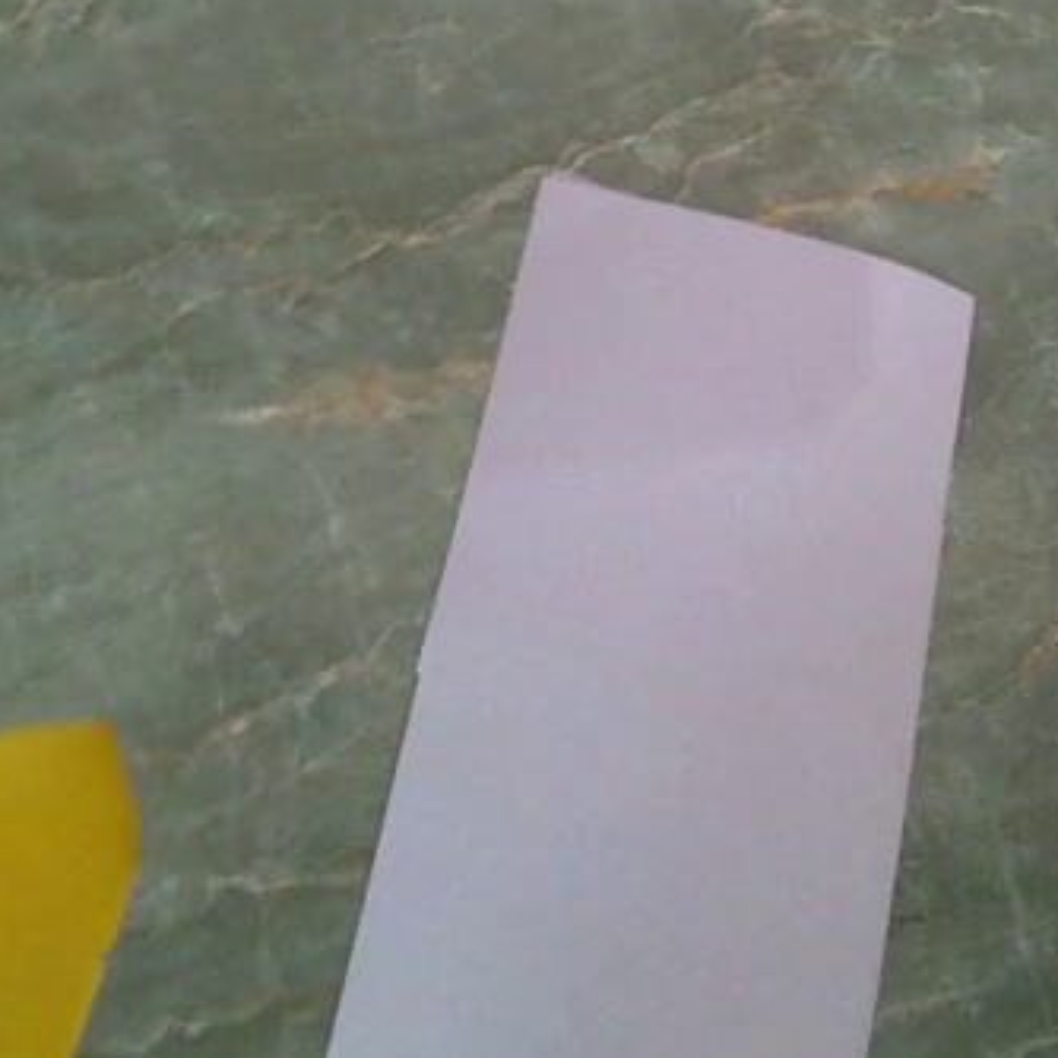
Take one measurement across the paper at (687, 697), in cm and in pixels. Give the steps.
True size ~ 9.8 cm
Edge pixels: (429, 636), (910, 750)
Size in the image = sqrt((910 - 429)**2 + (750 - 636)**2) = 494 px
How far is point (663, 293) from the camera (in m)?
0.257
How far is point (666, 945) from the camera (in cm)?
22.4
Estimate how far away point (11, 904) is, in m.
0.081
